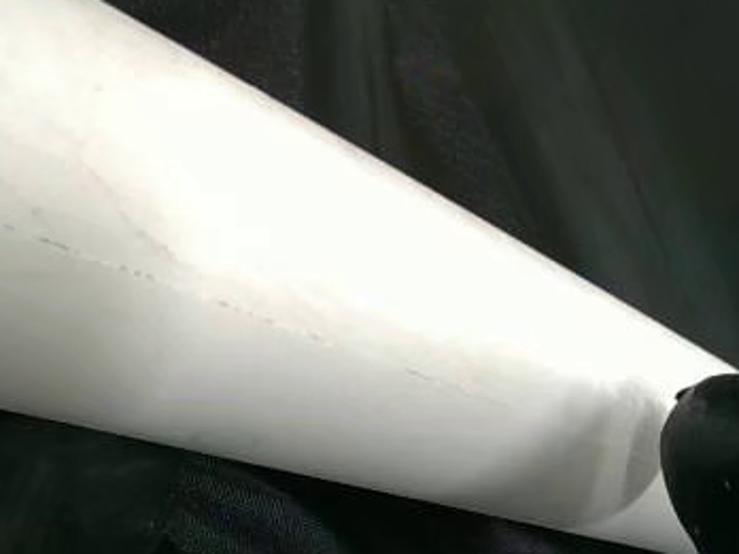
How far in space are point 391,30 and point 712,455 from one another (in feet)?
0.365

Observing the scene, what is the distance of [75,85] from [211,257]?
0.052 ft

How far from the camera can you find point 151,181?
0.065 meters

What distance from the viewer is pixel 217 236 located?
0.224ft

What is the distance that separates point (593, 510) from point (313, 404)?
47mm

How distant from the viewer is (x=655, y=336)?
0.369 feet

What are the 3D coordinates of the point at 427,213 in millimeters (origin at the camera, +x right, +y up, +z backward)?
(6, 6, -87)

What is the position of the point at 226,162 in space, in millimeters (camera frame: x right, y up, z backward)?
(-12, 9, -70)

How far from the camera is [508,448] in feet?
0.310

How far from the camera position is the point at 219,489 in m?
0.105

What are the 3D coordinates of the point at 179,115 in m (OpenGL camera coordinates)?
(-0.015, 0.012, -0.068)

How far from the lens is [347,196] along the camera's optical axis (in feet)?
0.258

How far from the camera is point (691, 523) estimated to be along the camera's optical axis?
0.088 metres

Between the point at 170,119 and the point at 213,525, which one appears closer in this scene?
the point at 170,119

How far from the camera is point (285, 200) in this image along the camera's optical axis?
2.88 inches

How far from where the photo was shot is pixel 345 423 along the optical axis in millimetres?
83

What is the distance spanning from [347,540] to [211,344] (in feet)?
0.170

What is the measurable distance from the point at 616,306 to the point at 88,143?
2.82 inches

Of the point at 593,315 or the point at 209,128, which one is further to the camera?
the point at 593,315

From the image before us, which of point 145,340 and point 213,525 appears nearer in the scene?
point 145,340
